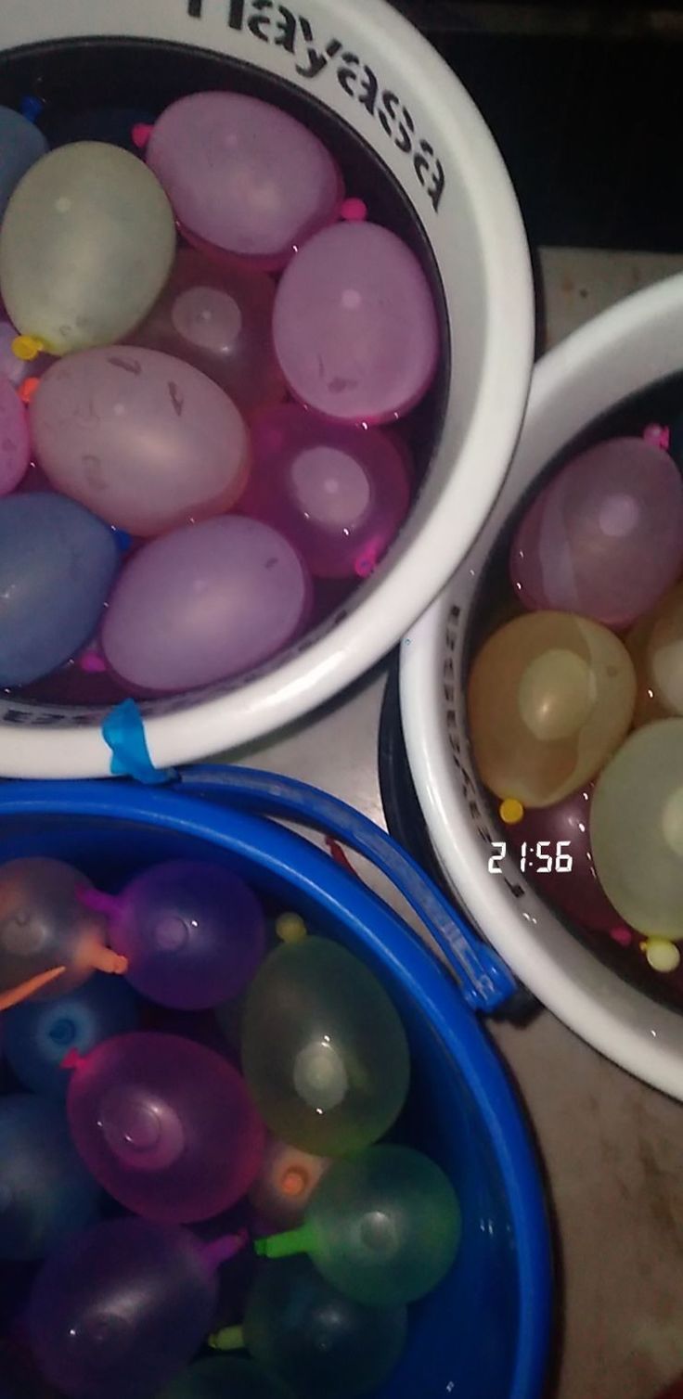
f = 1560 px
the yellow water balloon at (547, 705) z-depth - 52.2 centimeters
the blue bucket handle at (380, 853) camera range - 53.3 centimeters
true width of the water balloon at (140, 438) - 5.6 centimeters
the yellow water balloon at (547, 705)_width - 5.6 centimeters
the green water balloon at (324, 1049) width - 5.6 centimeters
the water balloon at (140, 438) camera distance - 48.9 centimeters
